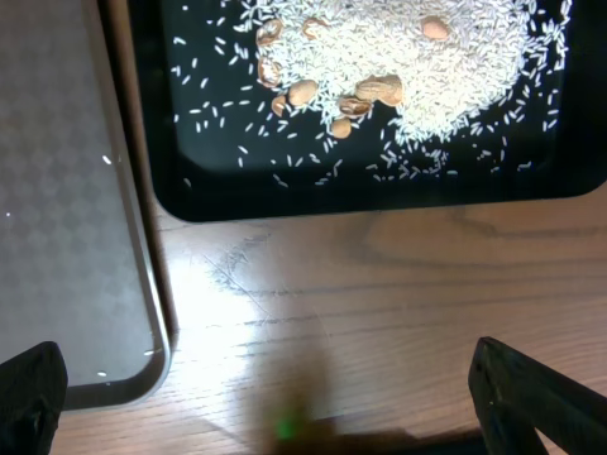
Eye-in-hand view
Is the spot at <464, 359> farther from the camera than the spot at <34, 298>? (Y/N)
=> Y
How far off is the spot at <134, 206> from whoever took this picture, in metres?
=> 0.265 metres
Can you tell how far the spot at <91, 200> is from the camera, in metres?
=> 0.263 metres
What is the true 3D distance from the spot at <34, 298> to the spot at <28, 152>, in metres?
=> 0.106 metres
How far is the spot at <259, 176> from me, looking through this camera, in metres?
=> 0.273 metres
